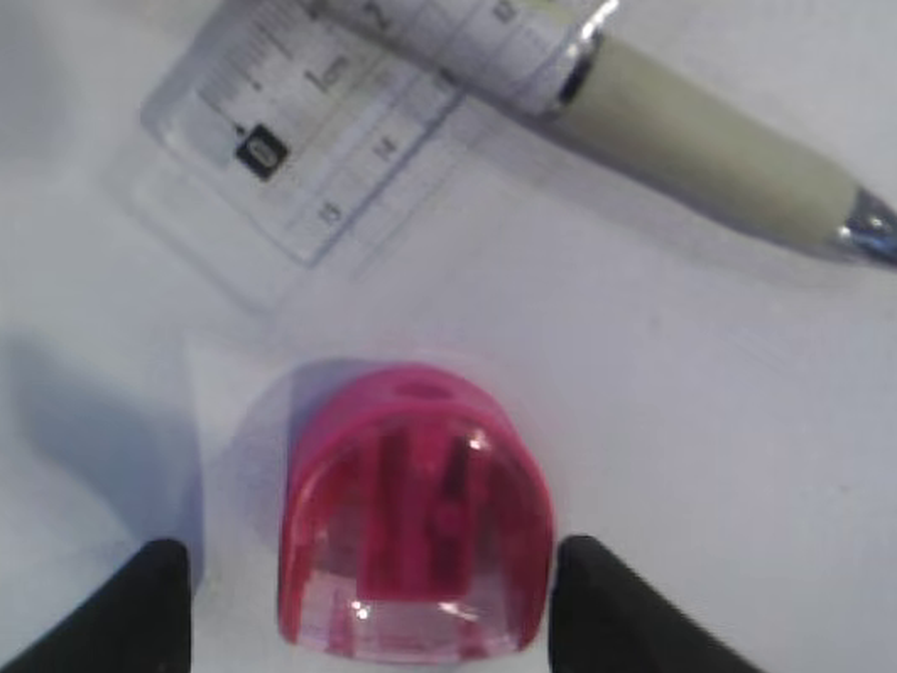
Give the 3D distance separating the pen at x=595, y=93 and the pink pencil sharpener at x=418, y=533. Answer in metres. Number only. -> 0.058
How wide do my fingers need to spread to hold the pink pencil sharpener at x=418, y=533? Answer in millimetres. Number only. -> 34
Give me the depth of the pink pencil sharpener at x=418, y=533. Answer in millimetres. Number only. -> 108
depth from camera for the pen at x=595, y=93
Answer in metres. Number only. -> 0.098
